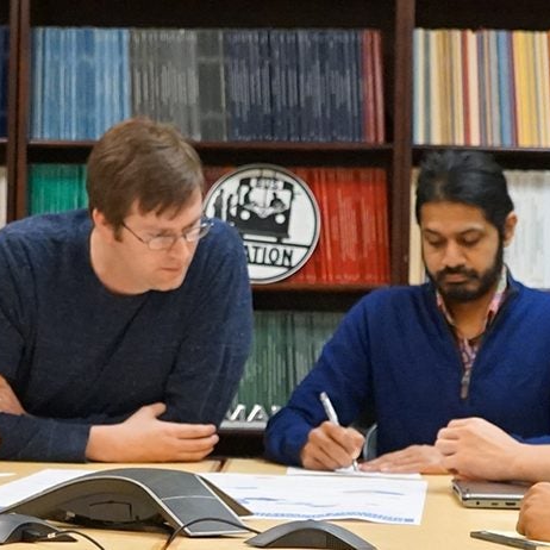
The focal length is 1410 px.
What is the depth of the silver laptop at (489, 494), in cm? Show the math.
Edges: (451, 488), (526, 492)
True size ≈ 10.9 cm
Apparent size = √((526 − 451)² + (492 − 488)²) = 75 px
Depth = focal length × true size ÷ apparent size = 1410 × 10.9 ÷ 75 = 204.9 cm
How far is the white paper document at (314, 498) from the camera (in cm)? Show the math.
Edges: (206, 479), (427, 488)
True size ≈ 31.7 cm
Apparent size = √((427 − 206)² + (488 − 479)²) = 221 px
Depth = focal length × true size ÷ apparent size = 1410 × 31.7 ÷ 221 = 202.2 cm
